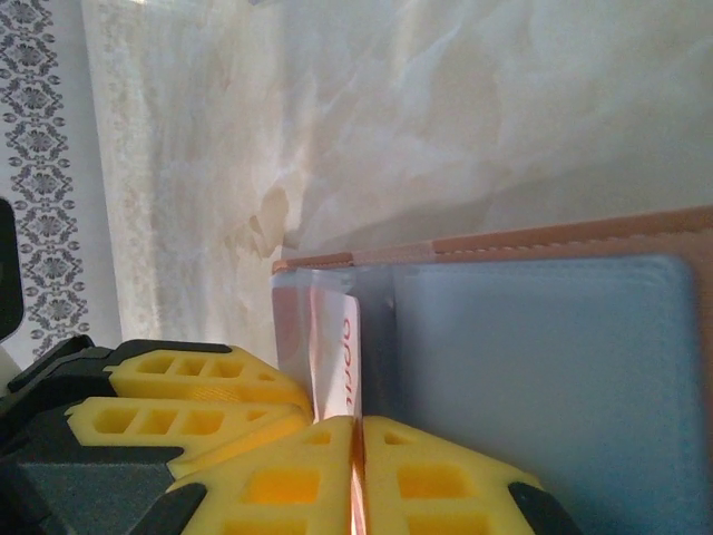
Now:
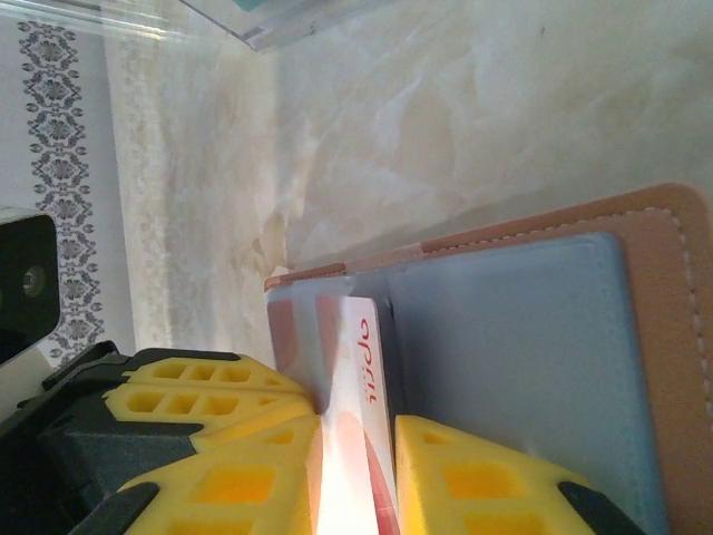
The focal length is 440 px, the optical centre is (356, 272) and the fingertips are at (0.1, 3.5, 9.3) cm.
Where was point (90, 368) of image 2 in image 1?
[68, 362]
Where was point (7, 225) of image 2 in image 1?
out of view
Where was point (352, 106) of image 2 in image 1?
[370, 63]
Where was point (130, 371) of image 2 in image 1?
[113, 366]
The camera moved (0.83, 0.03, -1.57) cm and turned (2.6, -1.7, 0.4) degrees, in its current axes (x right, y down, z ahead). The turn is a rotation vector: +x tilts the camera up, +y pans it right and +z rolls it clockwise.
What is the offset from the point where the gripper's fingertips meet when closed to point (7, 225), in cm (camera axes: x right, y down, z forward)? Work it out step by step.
Same point in image 1: out of view, so can't triangulate
Estimated depth ≈ 12.3 cm
Right of the camera = (x - centre x) · depth / focal length = (7 - 356) · 12.3 / 440 = -9.8 cm
Down from the camera = (y - centre y) · depth / focal length = (225 - 272) · 12.3 / 440 = -1.3 cm
Offset = (right, down, depth) - fingertips = (-9.8, -1.3, 12.3) - (0.1, 3.5, 9.3) = (-9.9, -4.8, 3.0) cm
Between the fingers? no
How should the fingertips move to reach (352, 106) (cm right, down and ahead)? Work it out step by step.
Same point in image 1: (370, 63)
Lens distortion: small
Without the rotation = (370, 63) rotated by (-2.6, 1.7, -0.4) degrees = (381, 87)
Disparity in x = 381 - 352 = 29 px
Pixels from centre = 381 - 356 = 25 px
Depth = (focal length · move right - pixels from centre · move ahead) / disparity = (440 · 0.83 - 25 · (-1.57)) / 29 = (365.2 - (-39.25)) / 29 = 404.45 / 29 = 13.9 cm
Right of the camera = (x - centre x) · depth / focal length = (352 - 356) · 13.9 / 440 = -0.1 cm
Down from the camera = (y - centre y) · depth / focal length = (106 - 272) · 13.9 / 440 = -5.2 cm
Offset = (right, down, depth) - fingertips = (-0.1, -5.2, 13.9) - (0.1, 3.5, 9.3) = (-0.2, -8.7, 4.6) cm
Between the fingers? no
